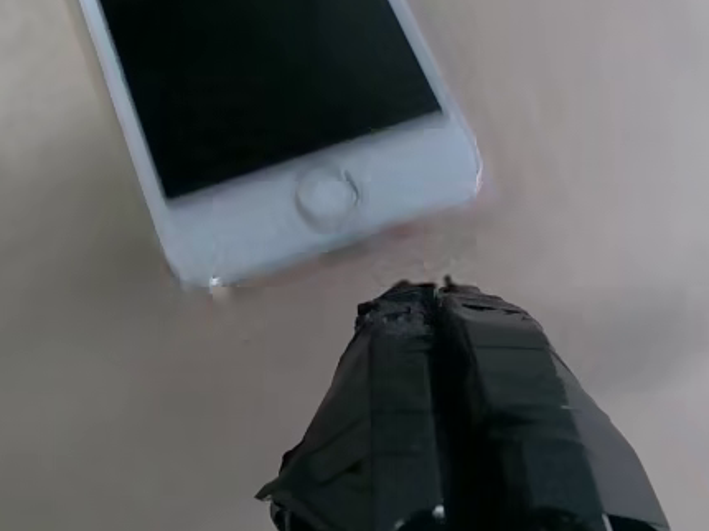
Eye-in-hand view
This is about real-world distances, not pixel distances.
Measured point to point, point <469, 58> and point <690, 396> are 79 millimeters apart.
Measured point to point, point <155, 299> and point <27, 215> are 30 millimeters apart.
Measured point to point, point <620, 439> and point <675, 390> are 68 millimeters apart.
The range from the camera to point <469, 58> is 132 millimeters.
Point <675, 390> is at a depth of 122 millimeters.
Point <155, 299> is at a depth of 114 millimeters.
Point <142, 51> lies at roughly 123 millimeters from the camera.
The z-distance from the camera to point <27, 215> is 119 millimeters.
